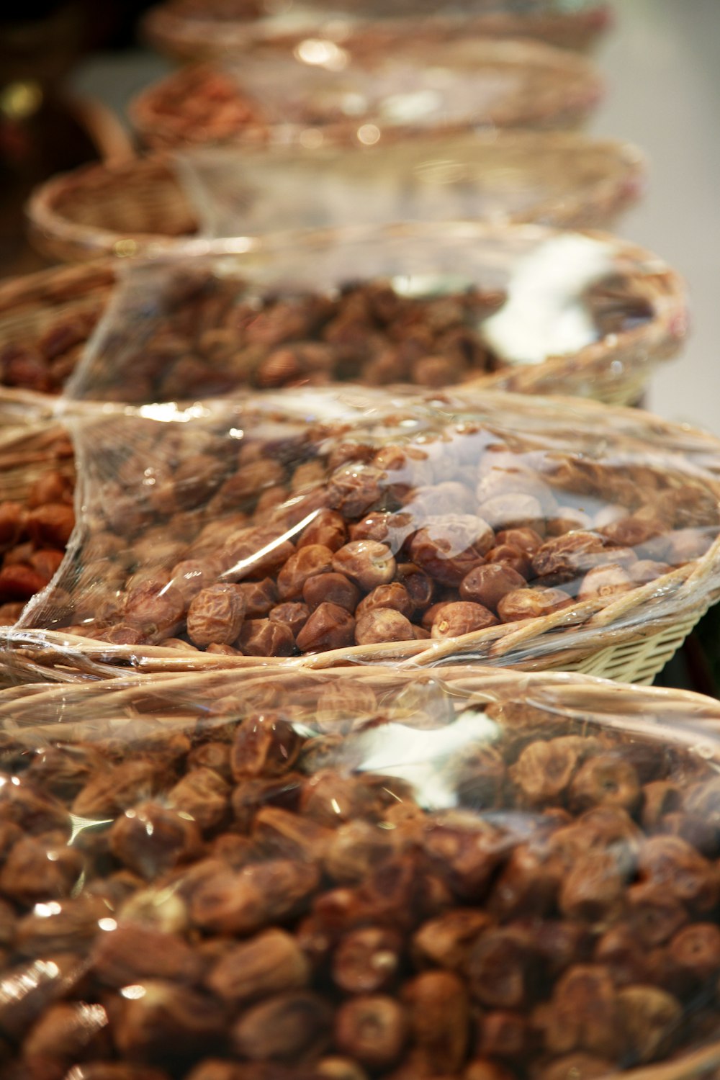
Question: Please estimate the real-world length of the light wooden basket @ (170, 209), taking its longest visible dimension. Answer in millimetres.
Answer: roughly 477 millimeters

Question: Roughly how long would you say the woven basket rim @ (556, 212) is, in millimetres?
Answer: roughly 467 millimeters

Question: Measure the market display basket @ (347, 192) for me, longest side. Answer in millimetres.
Answer: roughly 466 millimeters

